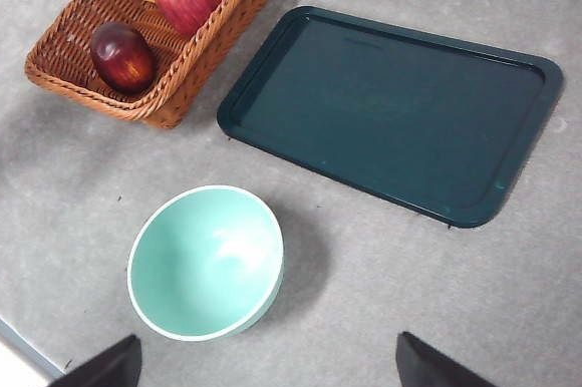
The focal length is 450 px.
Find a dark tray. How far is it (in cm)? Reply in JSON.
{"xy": [391, 105], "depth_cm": 39.6}
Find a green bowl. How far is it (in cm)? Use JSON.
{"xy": [206, 263], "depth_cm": 38.2}
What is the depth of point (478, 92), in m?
0.377
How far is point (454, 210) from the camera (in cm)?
34.0
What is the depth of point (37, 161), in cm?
49.3
